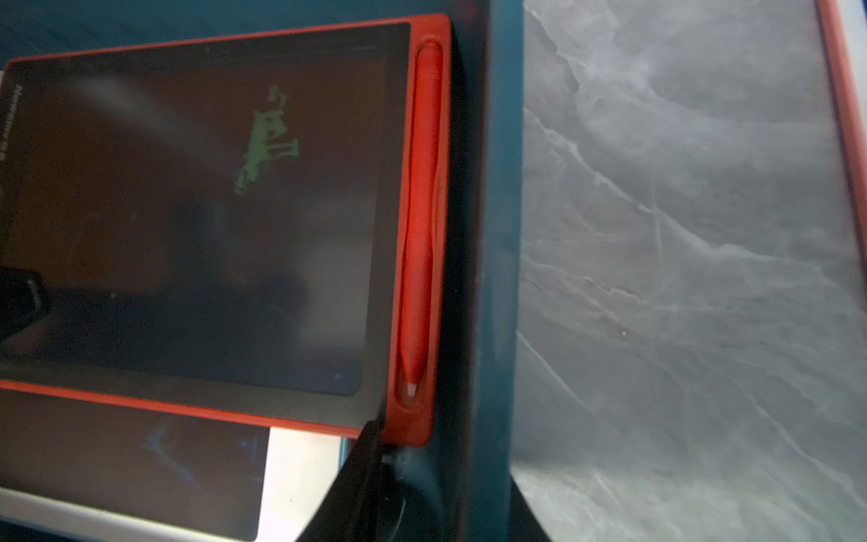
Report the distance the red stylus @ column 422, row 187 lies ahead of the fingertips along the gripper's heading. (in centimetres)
about 4.0 centimeters
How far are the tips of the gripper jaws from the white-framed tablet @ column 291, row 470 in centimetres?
about 4.8 centimeters
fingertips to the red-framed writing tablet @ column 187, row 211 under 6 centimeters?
no
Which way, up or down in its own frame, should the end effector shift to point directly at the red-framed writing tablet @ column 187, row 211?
up
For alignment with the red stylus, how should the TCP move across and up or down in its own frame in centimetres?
left by 0.1 centimeters, then up by 6.4 centimeters
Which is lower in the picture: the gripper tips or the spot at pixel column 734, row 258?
the gripper tips
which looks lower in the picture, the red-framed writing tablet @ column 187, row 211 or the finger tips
the finger tips
